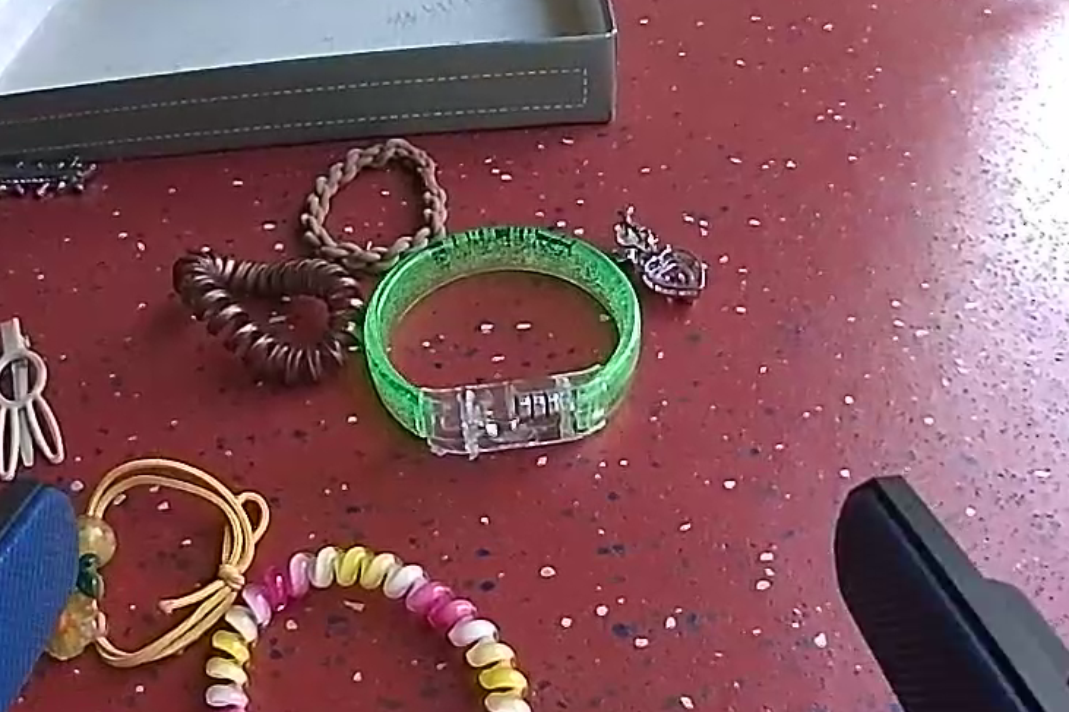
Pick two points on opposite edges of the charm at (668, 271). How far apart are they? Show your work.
Real size ≈ 3.2 cm
Edges: (614, 235), (700, 293)
Size in pixels = sqrt((700 - 614)^2 + (293 - 235)^2) = 104 px
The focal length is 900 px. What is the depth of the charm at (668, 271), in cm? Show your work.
Depth = focal length * real size / size in pixels = 900 * 3.2 / 104 = 27.7 cm
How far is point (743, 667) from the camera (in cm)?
17.1
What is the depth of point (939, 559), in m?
0.083
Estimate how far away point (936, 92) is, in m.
0.329
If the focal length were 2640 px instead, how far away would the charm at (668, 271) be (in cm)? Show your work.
Depth = focal length * real size / size in pixels = 2640 * 3.2 / 104 = 81.2 cm
